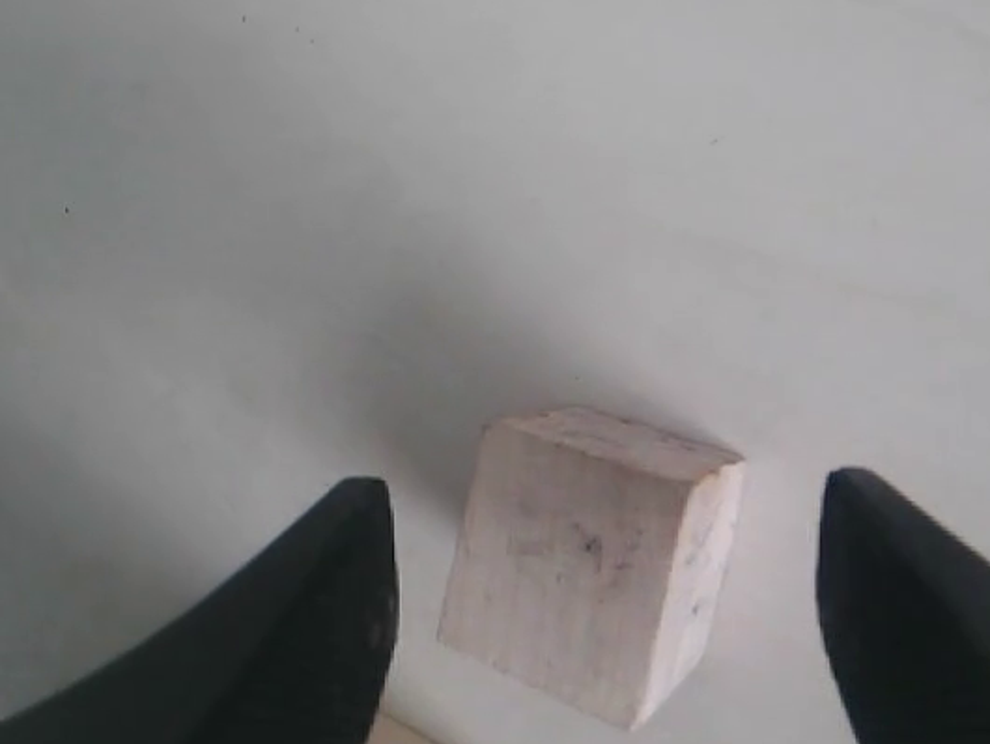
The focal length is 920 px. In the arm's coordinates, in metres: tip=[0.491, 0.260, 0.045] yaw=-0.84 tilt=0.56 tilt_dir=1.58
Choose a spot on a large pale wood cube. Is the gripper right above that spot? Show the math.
Large pale wood cube: pixel (600, 516)
Going straight down, the gripper lands at: (683, 497)
Gap right in the image ≈ -0.013 m
Gap up in the image ≈ -0.004 m
Image right, in the arm's axes = (cos(yaw), sin(yaw)) = (cos(-0.84), sin(-0.84)) = (0.667, -0.745)
Image up, in the arm's axes = (-sin(yaw), cos(yaw)) = (0.745, 0.667)
Move = gap right · image right + gap up · image up = -0.013 · (0.667, -0.745) + (-0.004) · (0.745, 0.667) = (-0.012, 0.007) m
New position = tip + move = (0.491, 0.260) + (-0.012, 0.007) = (0.479, 0.267) m
Length of the move = √((-0.012)² + 0.007²) = 0.014 m
Lined up (within 0.02 m)? 0.014 < 0.02, so yes
